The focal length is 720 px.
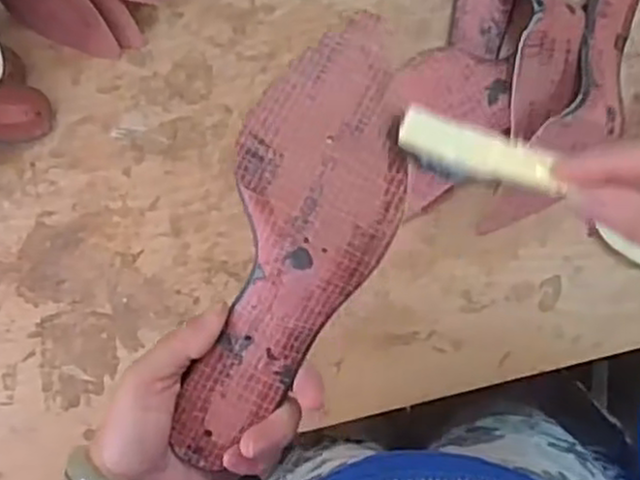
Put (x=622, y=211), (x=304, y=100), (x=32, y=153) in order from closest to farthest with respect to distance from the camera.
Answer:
(x=622, y=211) < (x=304, y=100) < (x=32, y=153)

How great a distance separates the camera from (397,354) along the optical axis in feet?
2.159

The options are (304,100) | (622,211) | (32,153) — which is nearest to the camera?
(622,211)

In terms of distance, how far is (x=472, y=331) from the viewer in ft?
2.122

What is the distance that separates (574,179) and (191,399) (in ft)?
0.726

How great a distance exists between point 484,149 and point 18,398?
55.2 cm

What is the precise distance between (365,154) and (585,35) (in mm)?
353

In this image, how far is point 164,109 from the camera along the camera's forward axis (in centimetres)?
69.5

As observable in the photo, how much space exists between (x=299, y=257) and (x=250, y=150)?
0.056 metres

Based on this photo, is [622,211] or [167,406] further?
[167,406]

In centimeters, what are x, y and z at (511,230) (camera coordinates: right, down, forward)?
(16.9, -0.8, 64.8)

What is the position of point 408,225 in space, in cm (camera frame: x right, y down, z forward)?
(7.9, -1.3, 66.1)

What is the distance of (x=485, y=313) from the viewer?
2.121ft

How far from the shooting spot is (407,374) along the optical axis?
2.160ft

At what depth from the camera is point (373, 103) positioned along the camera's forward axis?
0.358 m

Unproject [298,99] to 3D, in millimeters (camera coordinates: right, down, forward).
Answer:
(-11, -69, 353)

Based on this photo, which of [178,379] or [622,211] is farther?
[178,379]

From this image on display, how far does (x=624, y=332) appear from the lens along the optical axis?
644 mm

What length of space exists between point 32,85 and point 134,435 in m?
0.464

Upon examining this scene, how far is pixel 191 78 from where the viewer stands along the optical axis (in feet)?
2.278

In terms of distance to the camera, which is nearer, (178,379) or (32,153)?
(178,379)

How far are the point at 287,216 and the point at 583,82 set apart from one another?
1.235ft

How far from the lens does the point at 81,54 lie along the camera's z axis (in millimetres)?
707
